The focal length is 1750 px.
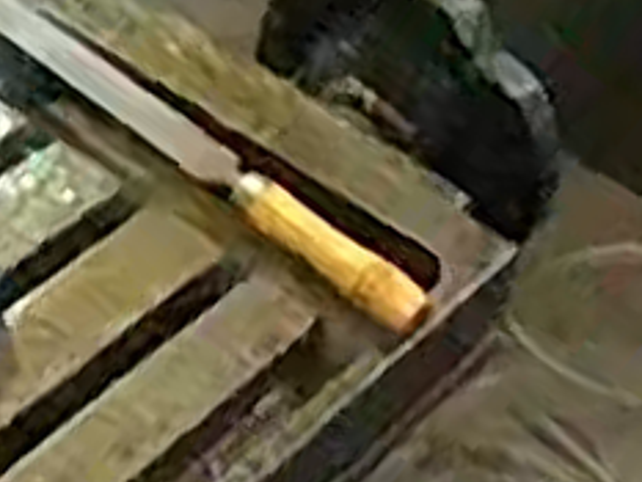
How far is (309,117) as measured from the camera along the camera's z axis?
681 millimetres

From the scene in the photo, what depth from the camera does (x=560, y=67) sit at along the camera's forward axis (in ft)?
6.358

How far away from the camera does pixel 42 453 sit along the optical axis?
0.550 meters

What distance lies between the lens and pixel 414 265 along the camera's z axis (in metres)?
0.621

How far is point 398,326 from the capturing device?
0.600 meters

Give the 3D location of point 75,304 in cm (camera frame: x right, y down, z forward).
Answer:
(-8.5, 2.2, 60.7)

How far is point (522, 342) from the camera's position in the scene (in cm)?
171.3

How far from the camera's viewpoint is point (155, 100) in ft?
2.166

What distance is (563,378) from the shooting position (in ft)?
5.542

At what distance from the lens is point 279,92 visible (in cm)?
68.6

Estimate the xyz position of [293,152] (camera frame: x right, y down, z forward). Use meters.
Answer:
(-0.011, -0.033, 0.673)
